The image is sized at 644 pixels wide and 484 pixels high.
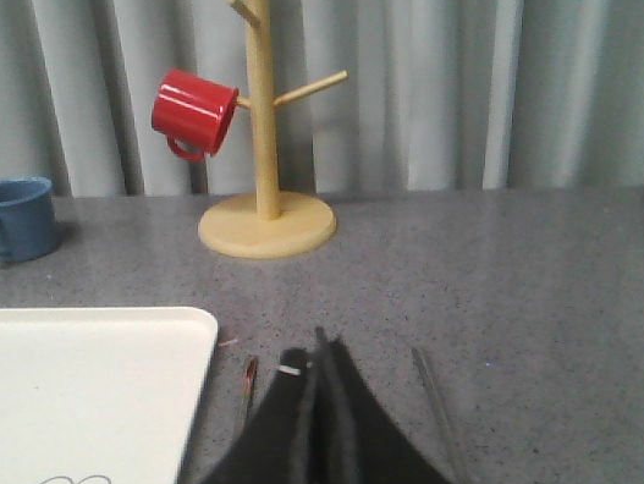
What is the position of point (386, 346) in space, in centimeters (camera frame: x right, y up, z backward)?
(4.9, -7.9, -46.2)

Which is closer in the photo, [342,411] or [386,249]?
[342,411]

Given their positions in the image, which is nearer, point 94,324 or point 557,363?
point 557,363

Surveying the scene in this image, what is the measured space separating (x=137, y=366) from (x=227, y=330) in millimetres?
75

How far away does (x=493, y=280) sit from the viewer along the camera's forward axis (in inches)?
21.41

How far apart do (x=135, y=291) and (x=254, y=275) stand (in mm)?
108

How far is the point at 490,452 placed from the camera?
1.212 ft

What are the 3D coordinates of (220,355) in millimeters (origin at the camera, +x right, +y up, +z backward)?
(-77, -86, -456)

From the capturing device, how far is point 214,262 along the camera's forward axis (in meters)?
0.58

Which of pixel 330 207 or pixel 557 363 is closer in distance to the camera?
pixel 557 363

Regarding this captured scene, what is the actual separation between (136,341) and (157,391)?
64 mm

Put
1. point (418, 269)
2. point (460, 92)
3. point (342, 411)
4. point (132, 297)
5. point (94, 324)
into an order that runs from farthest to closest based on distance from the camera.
point (460, 92) → point (418, 269) → point (132, 297) → point (94, 324) → point (342, 411)

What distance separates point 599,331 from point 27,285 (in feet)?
1.61

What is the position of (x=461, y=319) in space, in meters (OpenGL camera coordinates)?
(0.112, -0.062, -0.491)

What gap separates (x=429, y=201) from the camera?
2.318ft

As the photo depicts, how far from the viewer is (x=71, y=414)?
1.314ft

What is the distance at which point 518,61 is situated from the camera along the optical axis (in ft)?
2.23

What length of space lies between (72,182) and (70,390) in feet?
1.27

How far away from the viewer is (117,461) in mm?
365

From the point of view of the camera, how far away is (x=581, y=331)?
18.69 inches

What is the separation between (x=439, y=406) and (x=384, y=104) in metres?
0.40

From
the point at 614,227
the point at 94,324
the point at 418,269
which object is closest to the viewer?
the point at 94,324

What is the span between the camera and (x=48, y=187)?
1.969ft
